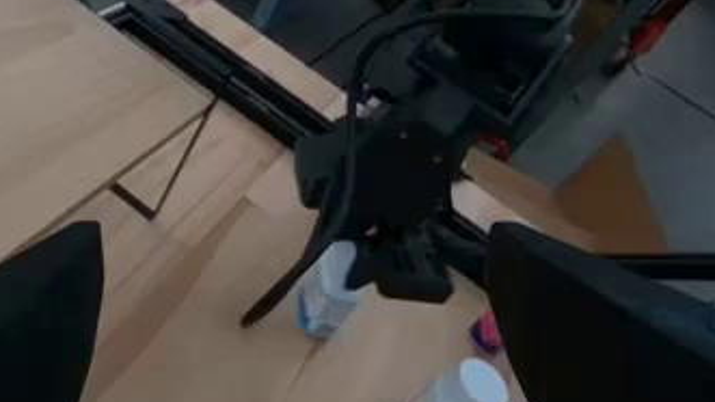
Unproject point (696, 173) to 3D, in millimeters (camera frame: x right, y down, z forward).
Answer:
(1700, -153, 3888)

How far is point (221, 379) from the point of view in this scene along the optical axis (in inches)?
22.20

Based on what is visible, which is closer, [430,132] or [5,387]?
[5,387]

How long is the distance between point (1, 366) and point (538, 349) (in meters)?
0.07

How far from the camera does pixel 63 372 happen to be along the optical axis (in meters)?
0.09

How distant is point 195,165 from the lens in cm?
71.7

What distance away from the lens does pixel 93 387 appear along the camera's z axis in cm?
49.9

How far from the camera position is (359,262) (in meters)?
0.58

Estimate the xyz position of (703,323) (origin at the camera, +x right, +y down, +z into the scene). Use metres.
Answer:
(0.035, 0.012, 0.081)

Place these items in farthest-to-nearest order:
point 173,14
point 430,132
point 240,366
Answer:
point 173,14 > point 240,366 > point 430,132

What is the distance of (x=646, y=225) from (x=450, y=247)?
1122mm

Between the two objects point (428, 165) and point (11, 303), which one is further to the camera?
point (428, 165)

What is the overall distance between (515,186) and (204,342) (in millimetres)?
1533

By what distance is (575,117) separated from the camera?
3.63 meters

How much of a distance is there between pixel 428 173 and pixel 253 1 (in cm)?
259.7

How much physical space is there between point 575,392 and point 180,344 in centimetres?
51.1

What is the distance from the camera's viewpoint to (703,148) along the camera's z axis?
420.4 centimetres

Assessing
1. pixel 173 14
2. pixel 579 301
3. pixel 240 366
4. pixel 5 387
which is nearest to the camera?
pixel 5 387

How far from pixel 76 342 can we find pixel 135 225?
554 mm

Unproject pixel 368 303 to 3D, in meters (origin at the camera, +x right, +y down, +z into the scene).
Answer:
(0.007, 0.100, 0.714)

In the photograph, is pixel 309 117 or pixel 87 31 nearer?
pixel 87 31

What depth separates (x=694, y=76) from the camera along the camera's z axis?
504.0cm

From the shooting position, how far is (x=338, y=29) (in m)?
3.09
